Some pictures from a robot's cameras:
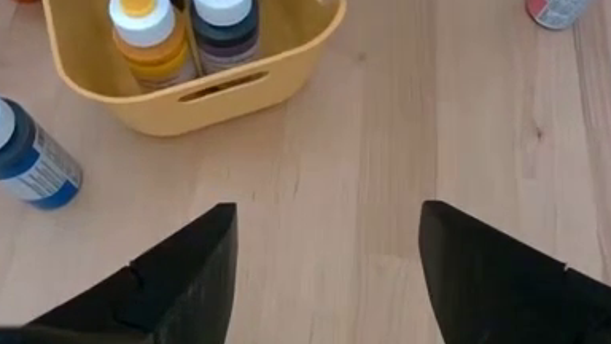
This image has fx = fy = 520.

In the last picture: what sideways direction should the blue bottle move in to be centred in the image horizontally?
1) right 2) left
1)
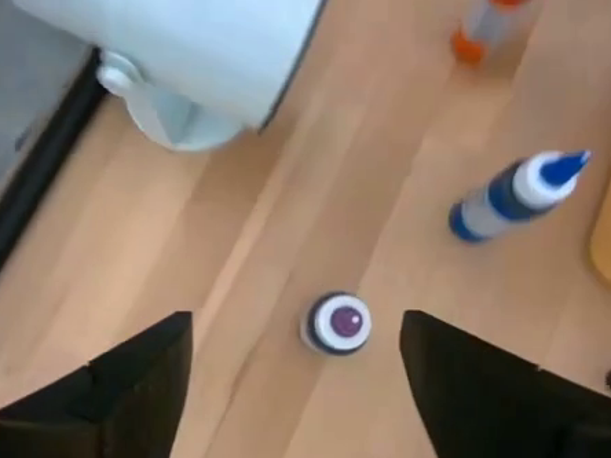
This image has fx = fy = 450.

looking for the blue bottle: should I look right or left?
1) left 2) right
2)
